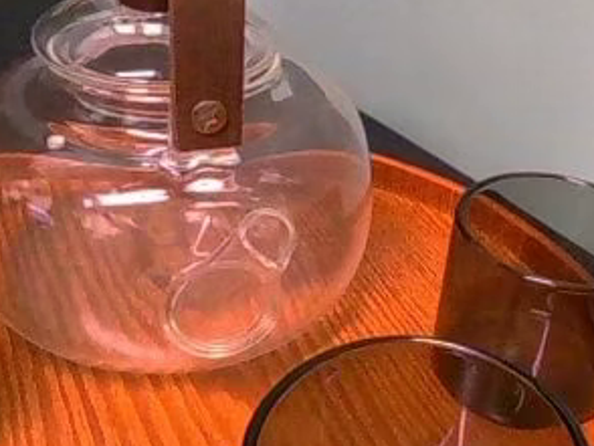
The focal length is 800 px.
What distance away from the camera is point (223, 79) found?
0.212 m

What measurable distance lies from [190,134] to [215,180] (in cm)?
1.7

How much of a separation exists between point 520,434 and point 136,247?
119 mm

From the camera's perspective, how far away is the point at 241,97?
216 mm

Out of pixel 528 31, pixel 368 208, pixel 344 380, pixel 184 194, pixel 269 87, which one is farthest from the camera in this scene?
pixel 528 31

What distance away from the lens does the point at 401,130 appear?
450 millimetres

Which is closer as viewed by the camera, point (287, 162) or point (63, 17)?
point (287, 162)

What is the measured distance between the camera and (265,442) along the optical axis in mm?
172

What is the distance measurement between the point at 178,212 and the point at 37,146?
0.160 feet

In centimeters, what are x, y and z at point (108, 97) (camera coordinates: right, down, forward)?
(-5.4, -3.6, 23.7)

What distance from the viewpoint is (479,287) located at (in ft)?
0.782

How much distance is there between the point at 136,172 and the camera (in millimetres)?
231

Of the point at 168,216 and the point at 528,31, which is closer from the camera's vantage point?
the point at 168,216

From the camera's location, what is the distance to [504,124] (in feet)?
1.257

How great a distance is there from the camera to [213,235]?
0.228m

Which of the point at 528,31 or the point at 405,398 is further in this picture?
the point at 528,31

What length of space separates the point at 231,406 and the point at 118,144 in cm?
8.9

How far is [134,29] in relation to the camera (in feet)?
0.826

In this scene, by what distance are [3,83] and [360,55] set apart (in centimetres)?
23.9

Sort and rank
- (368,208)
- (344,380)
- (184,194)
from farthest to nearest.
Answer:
(368,208) → (184,194) → (344,380)

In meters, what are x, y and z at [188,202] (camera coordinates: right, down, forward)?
(-0.030, -0.005, 0.229)

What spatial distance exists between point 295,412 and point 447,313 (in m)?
0.094

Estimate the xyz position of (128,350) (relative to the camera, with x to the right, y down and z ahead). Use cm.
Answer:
(-5.1, 3.9, 24.6)
